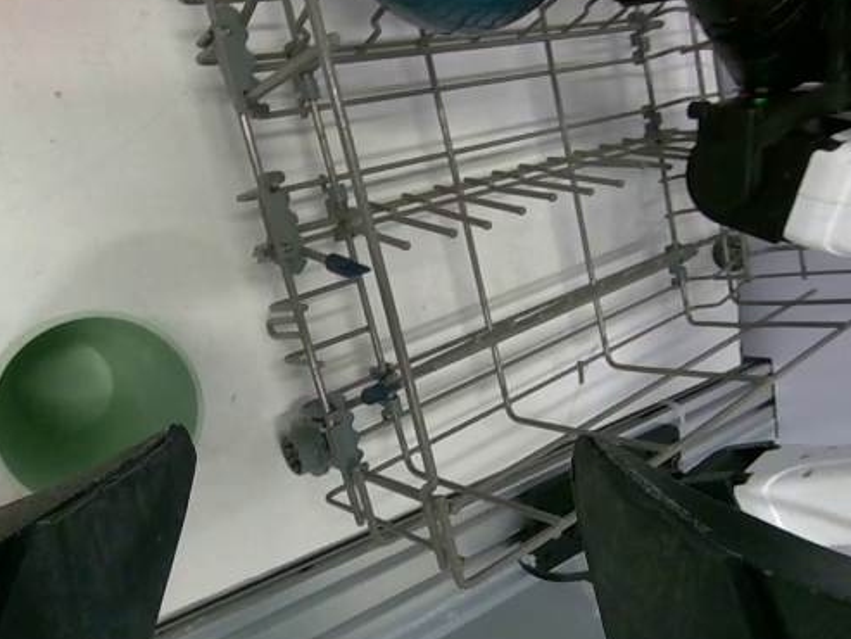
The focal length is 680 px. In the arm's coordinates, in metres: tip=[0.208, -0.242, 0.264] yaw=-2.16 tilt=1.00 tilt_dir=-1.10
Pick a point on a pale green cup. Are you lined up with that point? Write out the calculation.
Pale green cup: pixel (90, 399)
Where the gripper would land if it went straight down: (111, 377)
Error right in the picture ≈ -0.008 m
Error up in the picture ≈ -0.011 m
Picture right, in the arm's axes = (cos(yaw), sin(yaw)) = (cos(-2.16), sin(-2.16)) = (-0.556, -0.831)
Picture up, in the arm's axes = (-sin(yaw), cos(yaw)) = (0.831, -0.556)
Move = error right × picture right + error up × picture up = -0.008 × (-0.556, -0.831) + (-0.011) × (0.831, -0.556) = (-0.005, 0.013) m
New position = tip + move = (0.208, -0.242) + (-0.005, 0.013) = (0.203, -0.229) m
Length of the move = √((-0.005)² + 0.013²) = 0.014 m
Lined up (within 0.02 m)? 0.014 < 0.02, so yes
